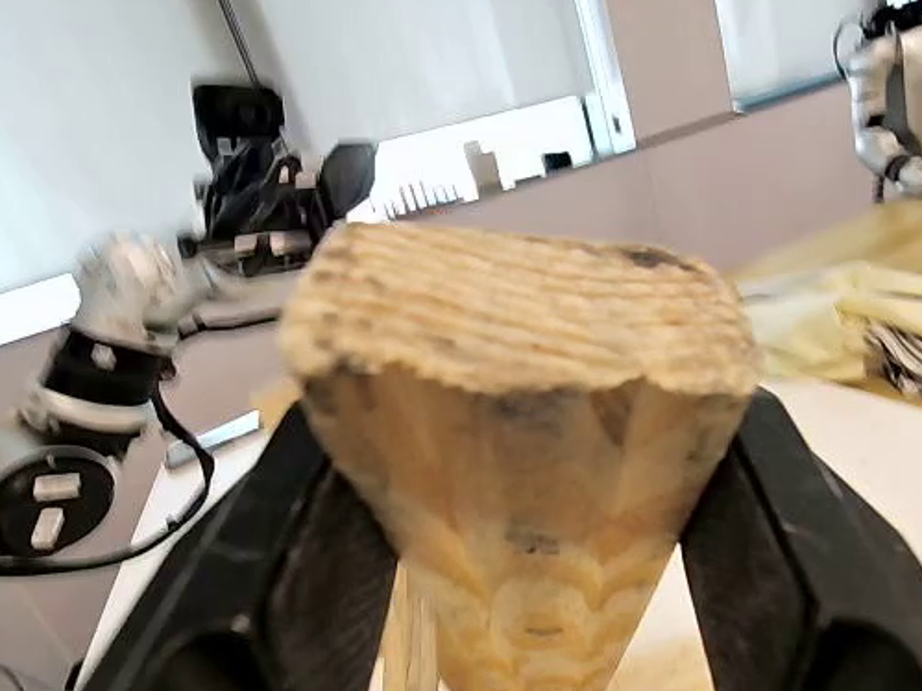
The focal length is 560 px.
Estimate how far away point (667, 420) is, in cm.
5.9
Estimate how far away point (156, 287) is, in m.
0.345
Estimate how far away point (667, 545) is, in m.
0.077
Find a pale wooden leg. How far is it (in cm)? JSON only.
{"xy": [518, 442], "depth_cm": 5.9}
